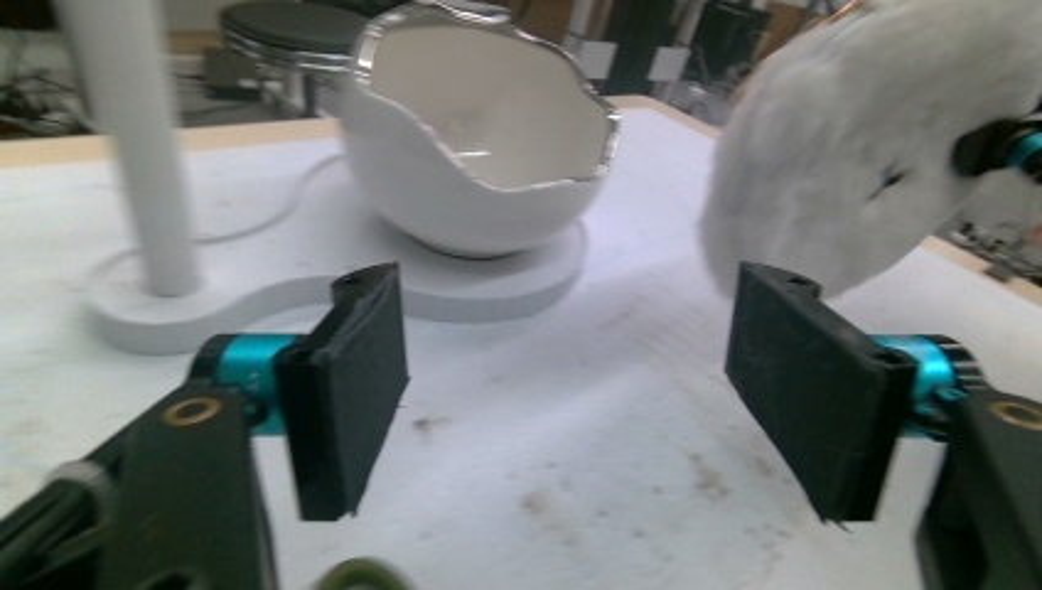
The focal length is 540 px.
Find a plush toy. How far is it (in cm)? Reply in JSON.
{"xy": [861, 148], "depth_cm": 20.4}
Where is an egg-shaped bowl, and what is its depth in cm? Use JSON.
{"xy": [480, 136], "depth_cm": 31.5}
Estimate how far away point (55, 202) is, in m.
0.258
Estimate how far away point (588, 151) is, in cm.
28.2
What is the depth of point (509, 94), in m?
0.307
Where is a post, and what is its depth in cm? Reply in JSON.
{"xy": [131, 136], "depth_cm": 17.3}
